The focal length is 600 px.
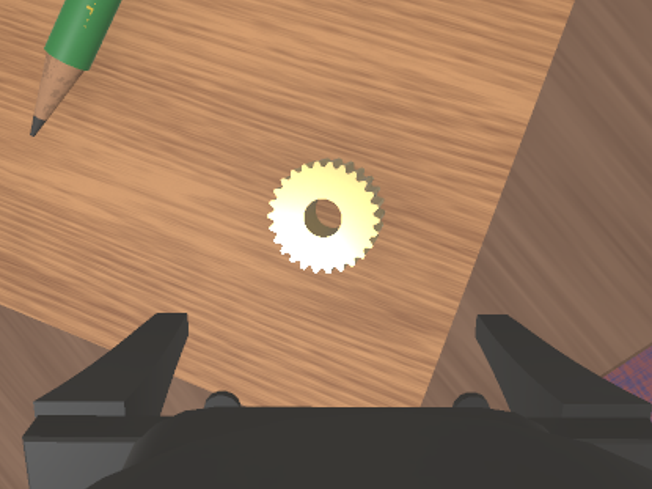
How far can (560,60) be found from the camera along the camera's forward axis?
19.9 cm

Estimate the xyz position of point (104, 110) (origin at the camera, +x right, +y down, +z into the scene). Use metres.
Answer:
(-0.089, -0.054, 0.235)

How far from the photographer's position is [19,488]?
0.923ft

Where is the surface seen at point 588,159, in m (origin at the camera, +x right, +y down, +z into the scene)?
(0.089, -0.029, 0.204)

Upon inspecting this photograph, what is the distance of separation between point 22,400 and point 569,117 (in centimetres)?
25.7

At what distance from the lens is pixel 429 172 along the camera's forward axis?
21.5 centimetres

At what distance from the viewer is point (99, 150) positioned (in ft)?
0.783

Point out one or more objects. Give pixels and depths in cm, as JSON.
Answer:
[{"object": "gear", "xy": [307, 225], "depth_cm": 20.9}]

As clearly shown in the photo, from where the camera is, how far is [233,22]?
21.8 cm

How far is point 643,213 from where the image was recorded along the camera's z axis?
204 mm

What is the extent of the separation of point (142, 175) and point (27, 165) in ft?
0.173

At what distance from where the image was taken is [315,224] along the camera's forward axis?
21.9 centimetres

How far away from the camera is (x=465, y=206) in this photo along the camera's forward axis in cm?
21.5

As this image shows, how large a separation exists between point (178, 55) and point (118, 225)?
73 mm
